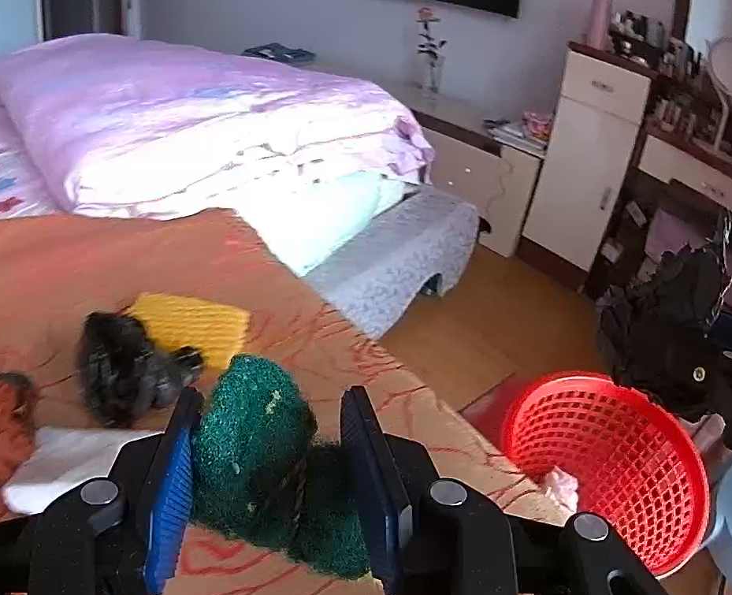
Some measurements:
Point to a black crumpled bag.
(120, 367)
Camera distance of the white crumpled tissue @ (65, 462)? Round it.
about 17 cm
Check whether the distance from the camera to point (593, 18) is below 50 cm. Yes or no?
no
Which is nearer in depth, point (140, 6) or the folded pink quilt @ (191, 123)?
the folded pink quilt @ (191, 123)
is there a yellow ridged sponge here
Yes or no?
yes
